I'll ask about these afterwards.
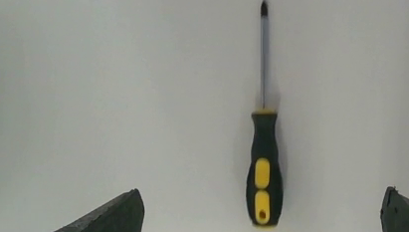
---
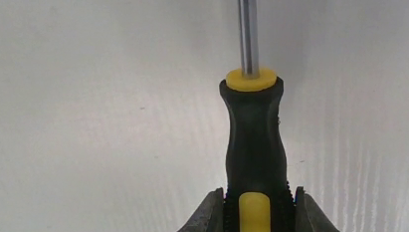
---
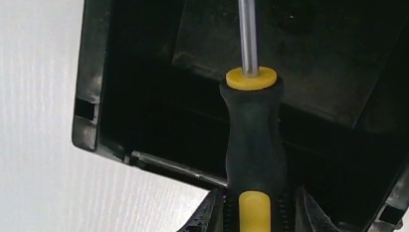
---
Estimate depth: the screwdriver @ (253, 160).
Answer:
The depth at the screwdriver @ (253, 160) is 124 millimeters.
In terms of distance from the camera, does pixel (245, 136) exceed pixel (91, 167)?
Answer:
no
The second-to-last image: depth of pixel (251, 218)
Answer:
The camera sees pixel (251, 218) at a depth of 131 millimeters.
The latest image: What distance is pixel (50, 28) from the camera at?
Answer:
The distance from the camera to pixel (50, 28) comes out to 235 millimeters.
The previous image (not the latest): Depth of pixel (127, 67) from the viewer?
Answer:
Pixel (127, 67) appears at a camera distance of 176 millimeters.
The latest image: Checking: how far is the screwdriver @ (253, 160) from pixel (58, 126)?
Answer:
Taking depth into account, the screwdriver @ (253, 160) and pixel (58, 126) are 171 millimeters apart.
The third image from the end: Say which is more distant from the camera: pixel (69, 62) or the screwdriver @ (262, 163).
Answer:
Ranking pixel (69, 62) and the screwdriver @ (262, 163) by depth, the farther comes out as pixel (69, 62).
